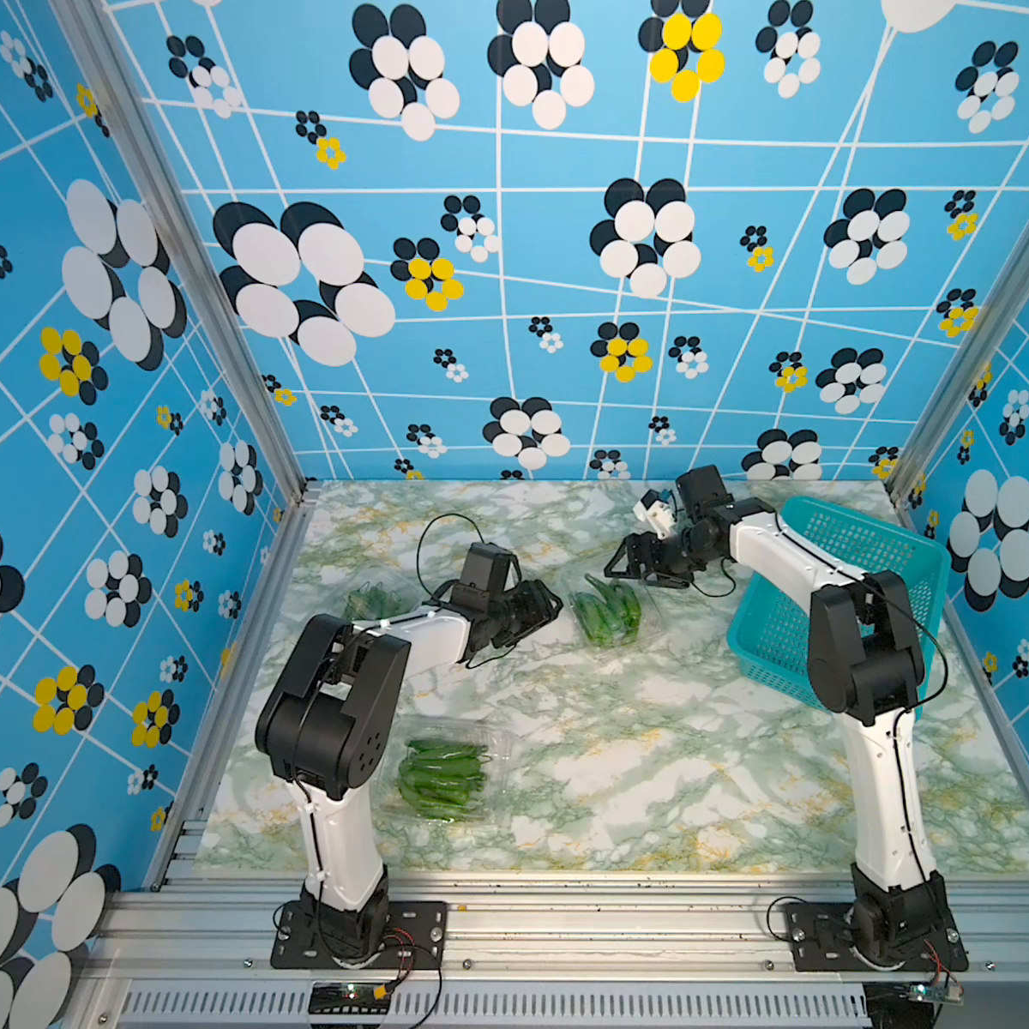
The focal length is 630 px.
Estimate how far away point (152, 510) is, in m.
0.851
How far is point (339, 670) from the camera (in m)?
0.569
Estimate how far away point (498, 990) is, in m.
0.722
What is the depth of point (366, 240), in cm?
90.8
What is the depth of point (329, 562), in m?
1.115
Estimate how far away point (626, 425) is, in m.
1.171
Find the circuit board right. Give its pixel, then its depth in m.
(890, 1002), 0.712 m
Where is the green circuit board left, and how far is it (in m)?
(323, 995), 0.732 m
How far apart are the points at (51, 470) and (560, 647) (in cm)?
68.8
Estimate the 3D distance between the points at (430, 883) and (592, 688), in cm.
37.2
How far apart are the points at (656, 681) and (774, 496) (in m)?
0.483
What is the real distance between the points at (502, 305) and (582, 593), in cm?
47.5
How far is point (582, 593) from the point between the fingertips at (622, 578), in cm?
7.2
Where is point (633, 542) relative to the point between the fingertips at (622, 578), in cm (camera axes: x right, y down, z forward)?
0.8, -5.8, -8.2
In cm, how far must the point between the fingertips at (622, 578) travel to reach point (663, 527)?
11.2
